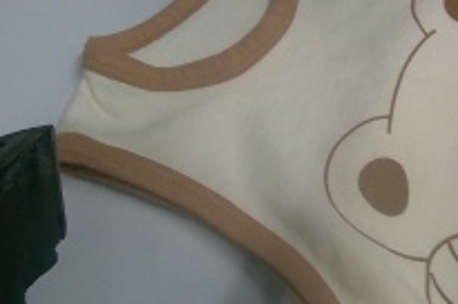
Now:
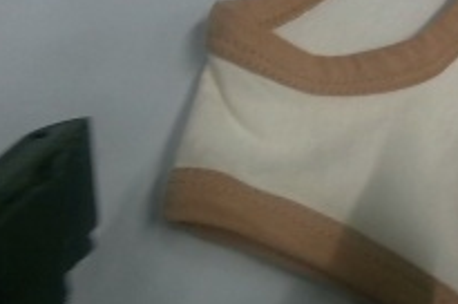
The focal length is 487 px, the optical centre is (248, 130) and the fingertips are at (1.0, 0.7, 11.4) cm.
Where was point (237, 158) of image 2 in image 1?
[96, 128]
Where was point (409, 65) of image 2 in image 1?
[218, 70]
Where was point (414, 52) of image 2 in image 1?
[221, 62]
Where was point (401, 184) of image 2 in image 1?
[203, 140]
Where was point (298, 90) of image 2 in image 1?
[141, 89]
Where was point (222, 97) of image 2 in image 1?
[91, 94]
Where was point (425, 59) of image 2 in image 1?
[230, 66]
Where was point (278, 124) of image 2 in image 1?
[126, 108]
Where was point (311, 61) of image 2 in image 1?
[153, 71]
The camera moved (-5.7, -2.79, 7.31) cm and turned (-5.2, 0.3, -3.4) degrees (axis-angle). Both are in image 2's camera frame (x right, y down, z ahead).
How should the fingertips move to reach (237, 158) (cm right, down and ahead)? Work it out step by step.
Match in image 1: (96, 128)
Lens distortion: small
With the camera's turn undone = (96, 128) rotated by (5.2, -0.3, 3.4) degrees = (94, 74)
Parallax in x = 94 - 237 = -143 px
Pixels from centre = 94 - 248 = -154 px
Depth = (focal length × move right - pixels from centre × move ahead) / parallax = (487 × (-5.7) - (-154) × 7.31) / (-143) = (-2775.9 - (-1125.74)) / (-143) = -1650.16 / (-143) = 11.5 cm
Right of the camera = (x - centre x) × depth / focal length = (237 - 248) × 11.5 / 487 = -0.3 cm
Down from the camera = (y - centre y) × depth / focal length = (158 - 130) × 11.5 / 487 = 0.7 cm
From the fingertips = (right, down, depth) - fingertips = (-0.3, 0.7, 11.5) - (1.0, 0.7, 11.4) = (-1.3, 0.0, 0.1) cm
Between the fingers? yes
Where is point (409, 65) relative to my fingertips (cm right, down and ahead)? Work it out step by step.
Match in image 1: (218, 70)
Lens distortion: small
With the camera's turn undone = (218, 70) rotated by (5.2, -0.3, 3.4) degrees = (220, 23)
Parallax in x = 220 - 409 = -189 px
Pixels from centre = 220 - 248 = -28 px
Depth = (focal length × move right - pixels from centre × move ahead) / parallax = (487 × (-5.7) - (-28) × 7.31) / (-189) = (-2775.9 - (-204.68)) / (-189) = -2571.22 / (-189) = 13.6 cm
Right of the camera = (x - centre x) × depth / focal length = (409 - 248) × 13.6 / 487 = 4.5 cm
Down from the camera = (y - centre y) × depth / focal length = (65 - 130) × 13.6 / 487 = -1.8 cm
From the fingertips = (right, down, depth) - fingertips = (4.5, -1.8, 13.6) - (1.0, 0.7, 11.4) = (3.5, -2.5, 2.2) cm
Between the fingers? no
